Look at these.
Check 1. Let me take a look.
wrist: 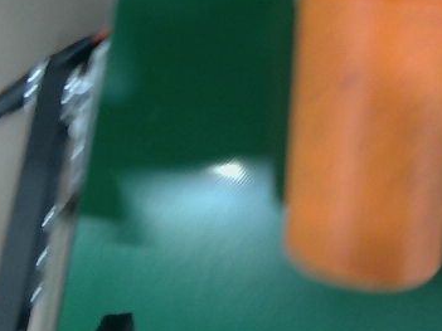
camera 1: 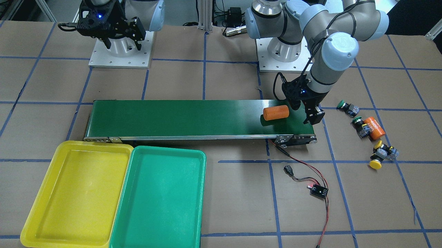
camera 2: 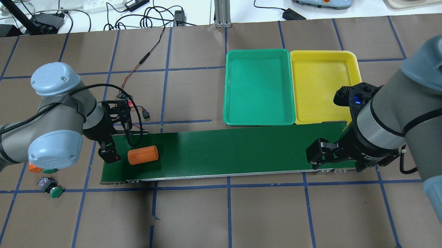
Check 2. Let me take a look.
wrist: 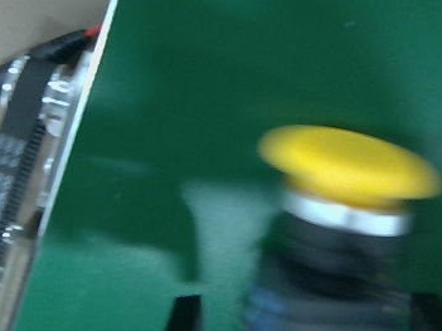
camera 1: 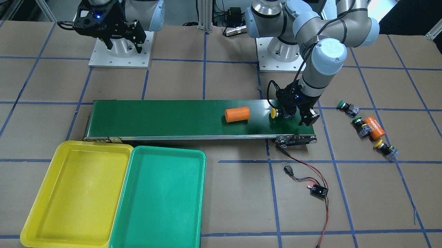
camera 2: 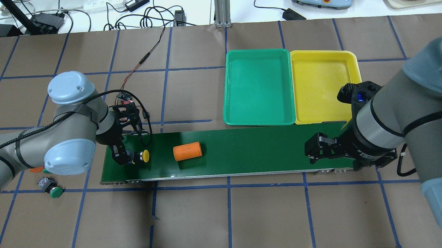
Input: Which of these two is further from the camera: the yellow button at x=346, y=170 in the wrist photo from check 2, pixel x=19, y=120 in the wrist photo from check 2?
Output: Pixel x=19, y=120 in the wrist photo from check 2 sits farther back.
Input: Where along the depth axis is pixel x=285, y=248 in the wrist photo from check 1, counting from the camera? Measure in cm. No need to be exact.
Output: Maybe 19 centimetres.
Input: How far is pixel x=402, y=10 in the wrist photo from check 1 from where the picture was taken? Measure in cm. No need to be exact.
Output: About 14 centimetres.
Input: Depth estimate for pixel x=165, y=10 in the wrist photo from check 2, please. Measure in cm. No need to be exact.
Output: That's 15 centimetres.
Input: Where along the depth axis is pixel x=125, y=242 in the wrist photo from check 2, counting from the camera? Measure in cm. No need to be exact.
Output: Roughly 17 centimetres from the viewpoint.
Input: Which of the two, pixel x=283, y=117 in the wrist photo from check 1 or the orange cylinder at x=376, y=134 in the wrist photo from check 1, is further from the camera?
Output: I'd go with pixel x=283, y=117 in the wrist photo from check 1.
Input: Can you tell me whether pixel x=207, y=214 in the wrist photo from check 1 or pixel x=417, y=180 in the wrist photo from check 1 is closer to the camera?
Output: I'd say pixel x=417, y=180 in the wrist photo from check 1.
